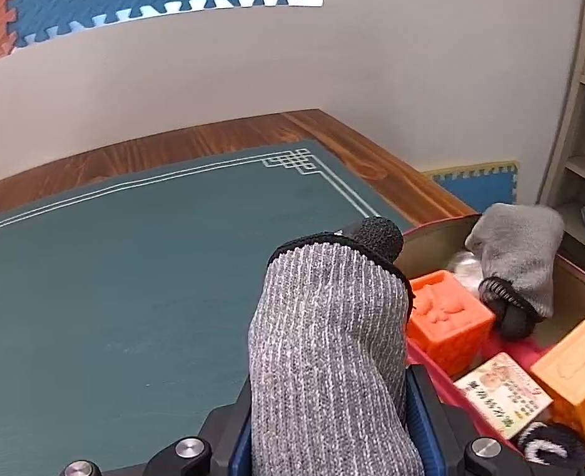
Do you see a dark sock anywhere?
Yes
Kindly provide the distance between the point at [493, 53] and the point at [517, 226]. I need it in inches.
About 34.3 inches.
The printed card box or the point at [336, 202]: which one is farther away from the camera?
The point at [336, 202] lies farther out.
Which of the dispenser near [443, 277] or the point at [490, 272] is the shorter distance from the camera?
I don't see any dispenser in this image.
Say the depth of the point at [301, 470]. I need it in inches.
Approximately 2.7 inches.
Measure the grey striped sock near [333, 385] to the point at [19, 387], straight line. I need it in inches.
The distance is about 11.2 inches.
